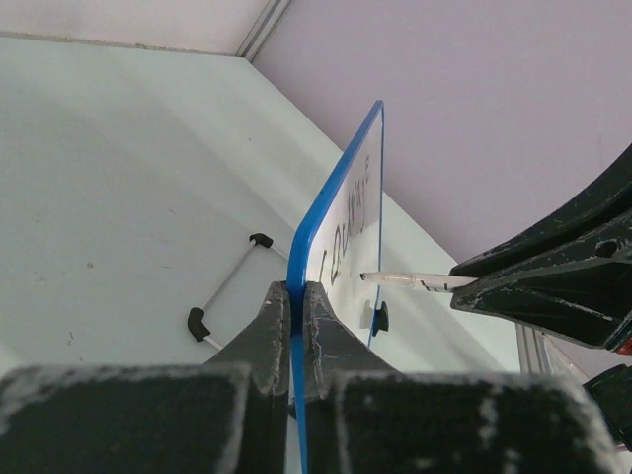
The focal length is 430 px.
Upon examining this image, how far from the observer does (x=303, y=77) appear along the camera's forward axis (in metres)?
0.822

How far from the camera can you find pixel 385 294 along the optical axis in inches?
21.11

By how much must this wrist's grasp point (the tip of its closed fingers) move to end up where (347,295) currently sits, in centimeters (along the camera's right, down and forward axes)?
(2.2, 1.3, 8.6)

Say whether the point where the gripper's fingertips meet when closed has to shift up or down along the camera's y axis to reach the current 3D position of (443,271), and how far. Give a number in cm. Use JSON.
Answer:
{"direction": "down", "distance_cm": 3.8}

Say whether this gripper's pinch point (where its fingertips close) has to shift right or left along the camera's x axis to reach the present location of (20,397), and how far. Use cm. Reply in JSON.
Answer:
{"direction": "left", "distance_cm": 1.8}

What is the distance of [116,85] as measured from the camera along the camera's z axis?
0.457m

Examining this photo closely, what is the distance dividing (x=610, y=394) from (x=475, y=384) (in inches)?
23.24

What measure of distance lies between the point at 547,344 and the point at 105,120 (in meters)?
0.818

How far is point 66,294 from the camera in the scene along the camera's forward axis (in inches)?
10.40

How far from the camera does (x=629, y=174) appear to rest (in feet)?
0.648

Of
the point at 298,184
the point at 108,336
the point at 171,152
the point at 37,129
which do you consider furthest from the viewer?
the point at 298,184

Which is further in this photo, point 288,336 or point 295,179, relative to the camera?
point 295,179

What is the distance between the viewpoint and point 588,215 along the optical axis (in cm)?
20.9

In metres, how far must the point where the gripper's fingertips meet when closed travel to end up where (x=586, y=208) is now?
0.155

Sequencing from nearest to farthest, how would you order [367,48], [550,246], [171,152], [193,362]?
[550,246] < [193,362] < [171,152] < [367,48]

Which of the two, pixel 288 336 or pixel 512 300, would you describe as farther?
pixel 512 300

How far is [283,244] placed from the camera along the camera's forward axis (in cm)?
46.4

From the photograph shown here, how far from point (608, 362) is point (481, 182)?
42.1 centimetres

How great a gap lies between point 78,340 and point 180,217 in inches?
6.14

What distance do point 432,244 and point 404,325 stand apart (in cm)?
29.6

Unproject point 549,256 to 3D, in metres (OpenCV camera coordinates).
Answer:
(0.115, 0.009, 0.212)

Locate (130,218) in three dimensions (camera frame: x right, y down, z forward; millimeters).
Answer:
(-152, -15, 343)

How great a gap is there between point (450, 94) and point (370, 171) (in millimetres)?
524

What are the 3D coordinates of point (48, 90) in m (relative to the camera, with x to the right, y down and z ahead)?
(-0.246, -0.135, 0.381)

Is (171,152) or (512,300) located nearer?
(512,300)

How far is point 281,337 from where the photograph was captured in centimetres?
9.5

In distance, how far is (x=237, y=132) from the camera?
57.0cm
